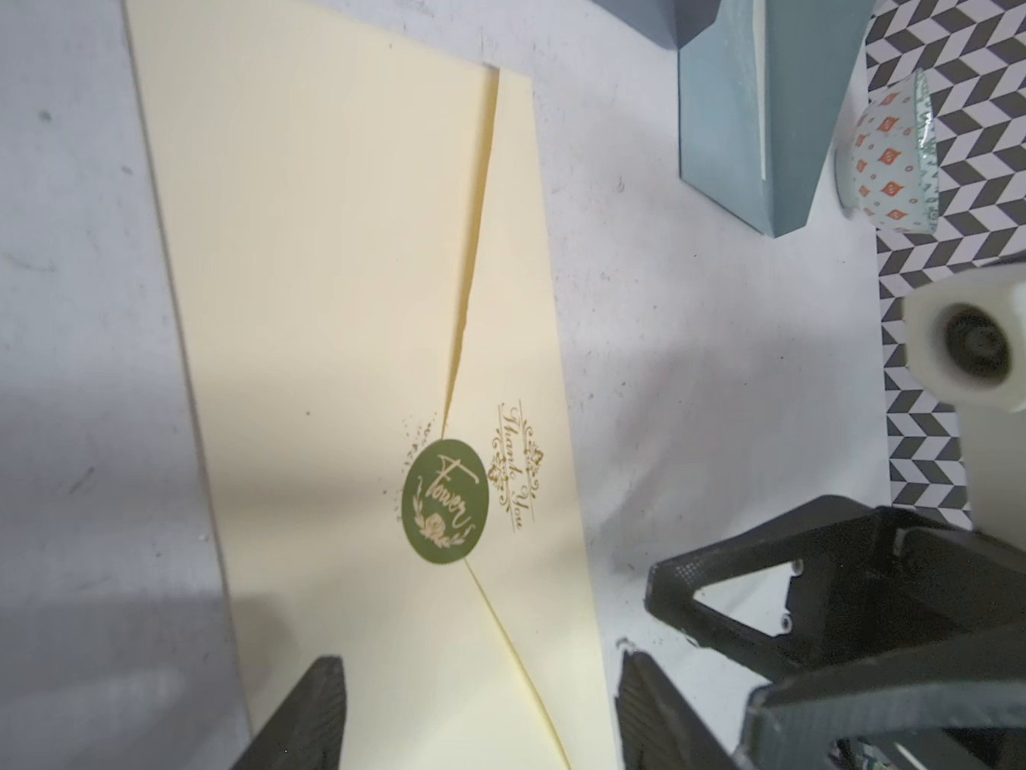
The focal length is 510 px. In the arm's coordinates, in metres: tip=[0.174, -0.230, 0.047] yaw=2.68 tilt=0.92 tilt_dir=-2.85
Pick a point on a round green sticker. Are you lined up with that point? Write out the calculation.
Round green sticker: at (447, 484)
Going straight down, the gripper lands at: (364, 621)
Offset right in the image ≈ 0.024 m
Offset up in the image ≈ 0.028 m
Image right, in the arm's axes = (cos(yaw), sin(yaw)) = (cos(2.68), sin(2.68)) = (-0.895, 0.445)
Image up, in the arm's axes = (-sin(yaw), cos(yaw)) = (-0.445, -0.895)
Move = offset right × image right + offset up × image up = 0.024 × (-0.895, 0.445) + 0.028 × (-0.445, -0.895) = (-0.034, -0.014) m
Goal = tip + move = (0.174, -0.230) + (-0.034, -0.014) = (0.140, -0.244) m
Distance to move = √((-0.034)² + (-0.014)²) = 0.037 m
Lined up (within 0.02 m)? 0.037 ≥ 0.02, so no
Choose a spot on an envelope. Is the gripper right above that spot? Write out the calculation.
Envelope: at (346, 165)
Going straight down, the gripper lands at: (364, 621)
Offset right in the image ≈ -0.009 m
Offset up in the image ≈ 0.099 m
Image right, in the arm's axes = (cos(yaw), sin(yaw)) = (cos(2.68), sin(2.68)) = (-0.895, 0.445)
Image up, in the arm's axes = (-sin(yaw), cos(yaw)) = (-0.445, -0.895)
Move = offset right × image right + offset up × image up = -0.009 × (-0.895, 0.445) + 0.099 × (-0.445, -0.895) = (-0.036, -0.093) m
Goal = tip + move = (0.174, -0.230) + (-0.036, -0.093) = (0.138, -0.323) m
Distance to move = √((-0.036)² + (-0.093)²) = 0.100 m
Lined up (within 0.02 m)? 0.100 ≥ 0.02, so no
